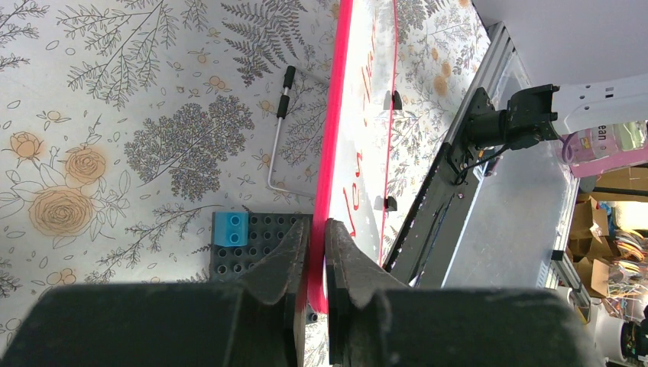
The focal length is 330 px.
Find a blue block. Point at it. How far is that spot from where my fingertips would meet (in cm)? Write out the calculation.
Where the fingertips would meet: at (320, 228), depth ~ 14.9 cm
Blue block: at (230, 222), depth ~ 30.1 cm
Forward = object depth - fingertip depth = 30.1 - 14.9 = 15.2 cm
Right of the fingertips ~ -8.5 cm
Down from the fingertips ~ 1.4 cm
Distance = sqrt(forward**2 + right**2 + down**2) = sqrt(15.2**2 + (-8.5)**2 + 1.4**2) = 17.5 cm
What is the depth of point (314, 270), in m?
0.13
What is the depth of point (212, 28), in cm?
33.7
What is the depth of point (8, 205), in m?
0.24
